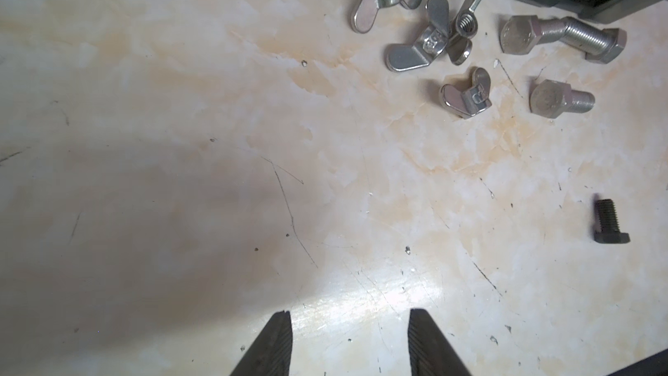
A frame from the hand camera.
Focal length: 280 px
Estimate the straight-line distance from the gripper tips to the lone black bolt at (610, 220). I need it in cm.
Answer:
Looks like 24.4 centimetres.
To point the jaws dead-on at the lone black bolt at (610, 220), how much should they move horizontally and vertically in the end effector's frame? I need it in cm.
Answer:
Go 21.0 centimetres right and 4.1 centimetres down.
